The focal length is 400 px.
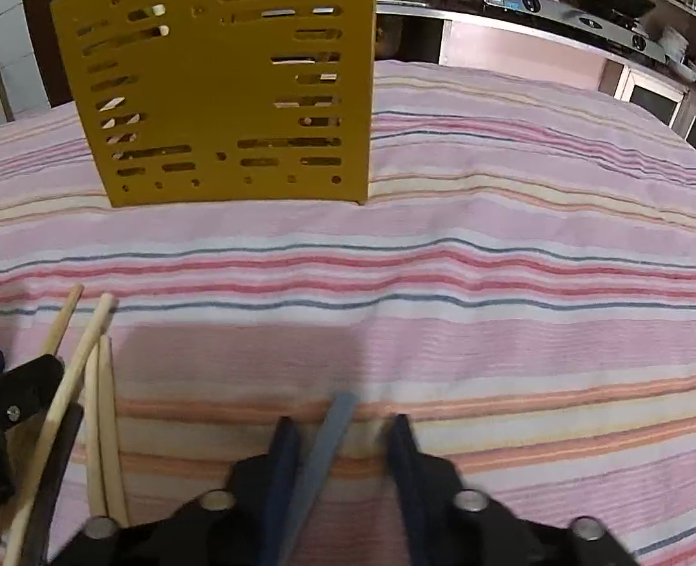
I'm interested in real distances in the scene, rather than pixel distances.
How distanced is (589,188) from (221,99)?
0.223 m

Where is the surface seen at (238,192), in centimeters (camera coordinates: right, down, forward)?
(-5.6, -4.8, 19.9)

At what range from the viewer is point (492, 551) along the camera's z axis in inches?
2.23

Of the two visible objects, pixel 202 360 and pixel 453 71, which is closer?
pixel 202 360

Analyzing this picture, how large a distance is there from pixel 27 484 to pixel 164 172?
0.162 m

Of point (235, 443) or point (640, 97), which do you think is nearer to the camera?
point (235, 443)

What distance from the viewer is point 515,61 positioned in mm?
895

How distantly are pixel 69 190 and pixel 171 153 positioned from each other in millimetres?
99

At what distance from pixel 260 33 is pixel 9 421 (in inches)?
6.91

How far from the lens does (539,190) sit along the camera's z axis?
0.213 metres

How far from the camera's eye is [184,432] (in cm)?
11.6

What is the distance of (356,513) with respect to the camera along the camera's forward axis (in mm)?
101

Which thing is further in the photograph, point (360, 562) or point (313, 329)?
point (313, 329)

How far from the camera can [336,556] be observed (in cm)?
9.2

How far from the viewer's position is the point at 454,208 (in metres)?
0.194

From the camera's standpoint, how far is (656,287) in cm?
16.5

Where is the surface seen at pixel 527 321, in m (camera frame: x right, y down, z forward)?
(0.073, 0.014, 0.149)

